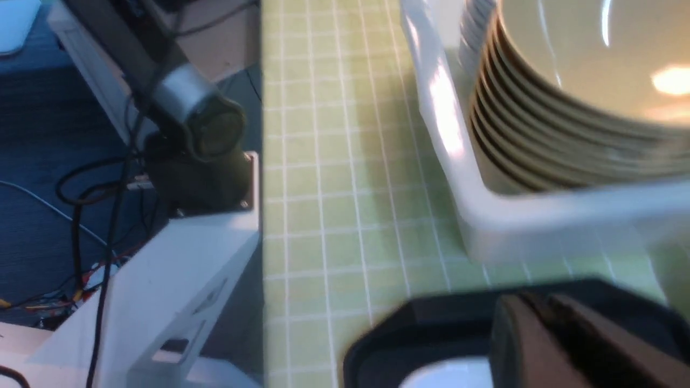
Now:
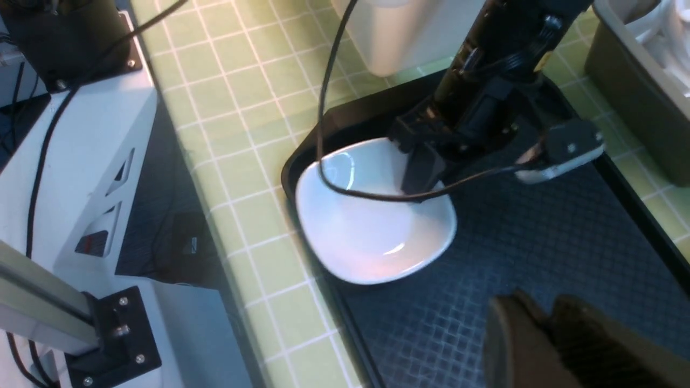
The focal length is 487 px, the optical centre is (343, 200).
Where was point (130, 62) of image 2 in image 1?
[244, 203]
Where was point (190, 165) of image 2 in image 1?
[264, 318]
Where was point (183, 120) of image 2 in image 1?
[271, 271]
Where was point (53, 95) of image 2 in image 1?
[171, 219]
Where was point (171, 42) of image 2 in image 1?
[285, 189]
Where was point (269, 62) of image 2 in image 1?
[368, 228]
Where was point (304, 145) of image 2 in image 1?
[379, 329]
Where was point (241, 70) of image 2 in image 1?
[340, 231]
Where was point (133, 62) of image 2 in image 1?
[246, 204]
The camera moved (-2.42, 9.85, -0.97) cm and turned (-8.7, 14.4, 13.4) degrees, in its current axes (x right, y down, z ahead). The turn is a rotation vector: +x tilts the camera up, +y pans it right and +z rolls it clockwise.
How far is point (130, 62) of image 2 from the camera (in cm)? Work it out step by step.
Same point in image 1: (244, 203)
Lens distortion: small
Without the rotation = (244, 203) rotated by (8.7, -14.4, -13.4) degrees = (101, 166)
Disparity in y = 166 - 62 = 104 px
Pixels from centre = 166 - 200 = -34 px
Depth = (focal length * move down - pixels from centre * move ahead) / disparity = (487 * 9.85 - (-34) * (-0.97)) / 104 = (4796.95 - 32.98) / 104 = 4763.97 / 104 = 45.8 cm
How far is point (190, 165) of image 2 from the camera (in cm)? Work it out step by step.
Same point in image 1: (264, 318)
Lens distortion: small
Without the rotation = (264, 318) rotated by (8.7, -14.4, -13.4) degrees = (158, 278)
Disparity in y = 278 - 165 = 113 px
Pixels from centre = 278 - 200 = 78 px
Depth = (focal length * move down - pixels from centre * move ahead) / disparity = (487 * 9.85 - 78 * (-0.97)) / 113 = (4796.95 - (-75.66)) / 113 = 4872.61 / 113 = 43.1 cm
